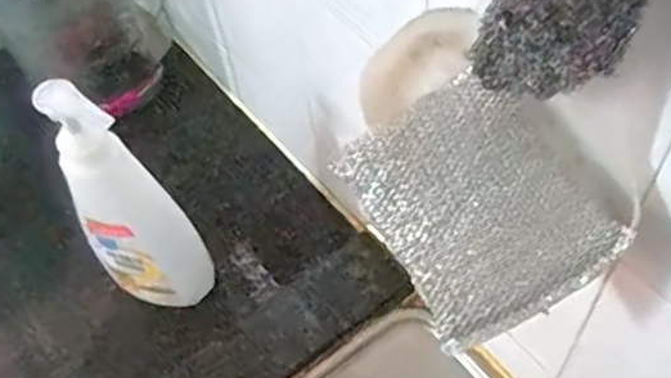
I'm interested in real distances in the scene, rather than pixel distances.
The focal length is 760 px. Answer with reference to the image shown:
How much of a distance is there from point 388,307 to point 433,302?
13.65 inches

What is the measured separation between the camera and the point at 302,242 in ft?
2.456

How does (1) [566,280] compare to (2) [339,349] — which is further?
(2) [339,349]

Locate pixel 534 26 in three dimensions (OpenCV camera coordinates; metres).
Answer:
(0.075, -0.061, 0.286)

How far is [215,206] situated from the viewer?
789mm

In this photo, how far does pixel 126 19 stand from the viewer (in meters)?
0.787

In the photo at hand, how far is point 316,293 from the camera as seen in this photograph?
0.715m

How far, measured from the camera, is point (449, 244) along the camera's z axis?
1.123 feet

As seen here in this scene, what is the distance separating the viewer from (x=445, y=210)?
345 mm

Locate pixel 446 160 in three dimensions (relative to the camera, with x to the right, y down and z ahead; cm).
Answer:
(5.1, -1.3, 35.1)

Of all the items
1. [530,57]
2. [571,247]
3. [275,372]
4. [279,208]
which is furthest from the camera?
[279,208]

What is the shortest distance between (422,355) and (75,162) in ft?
1.102

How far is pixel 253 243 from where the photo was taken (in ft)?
2.480

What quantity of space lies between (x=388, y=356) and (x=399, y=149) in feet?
1.176

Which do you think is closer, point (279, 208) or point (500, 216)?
point (500, 216)

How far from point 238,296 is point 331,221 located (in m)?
0.117

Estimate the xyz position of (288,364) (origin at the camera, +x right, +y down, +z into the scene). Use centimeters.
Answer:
(-4.2, 15.6, 67.8)

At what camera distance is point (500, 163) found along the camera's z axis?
344 mm

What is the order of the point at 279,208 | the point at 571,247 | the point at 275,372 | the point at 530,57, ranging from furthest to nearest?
the point at 279,208 → the point at 275,372 → the point at 571,247 → the point at 530,57

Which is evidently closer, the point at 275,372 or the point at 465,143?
the point at 465,143

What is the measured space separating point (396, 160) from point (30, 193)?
1.927 feet

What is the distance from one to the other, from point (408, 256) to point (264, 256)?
0.410m

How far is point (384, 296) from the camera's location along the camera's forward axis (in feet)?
2.280
